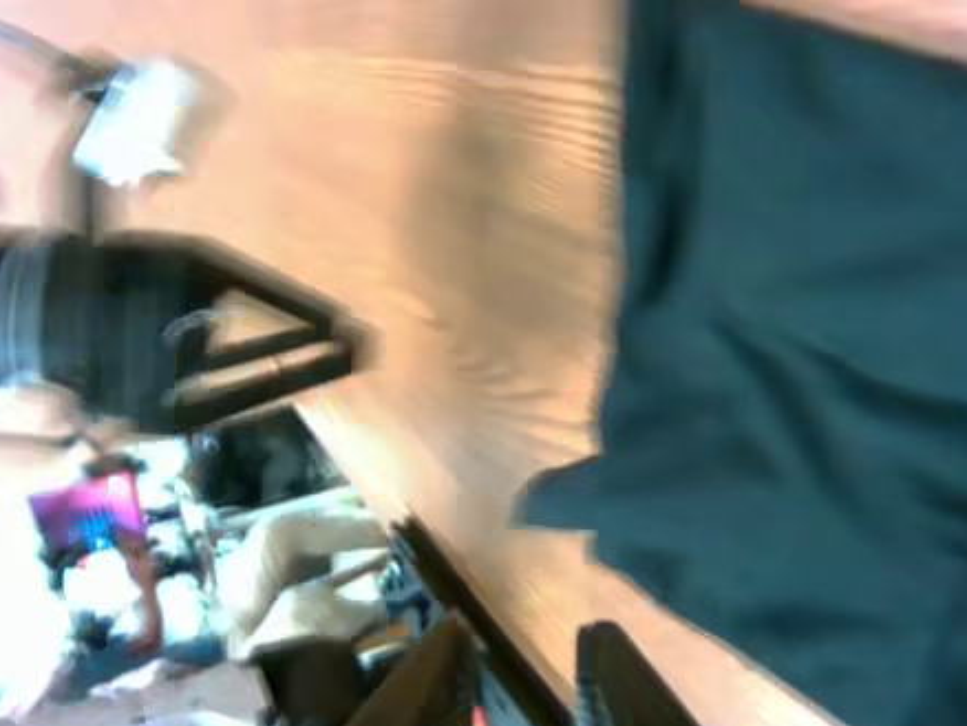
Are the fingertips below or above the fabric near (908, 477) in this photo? The fingertips appear below the fabric near (908, 477) in the photo.
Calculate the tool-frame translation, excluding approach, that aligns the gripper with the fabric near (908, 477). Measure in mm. The sideways and vertical offset from the gripper's axis to the fabric near (908, 477) is 121 millimetres to the right and 46 millimetres down.
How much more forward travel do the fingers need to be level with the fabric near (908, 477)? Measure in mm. The forward distance from the fingertips along the gripper's axis to the fabric near (908, 477) is 122 millimetres.
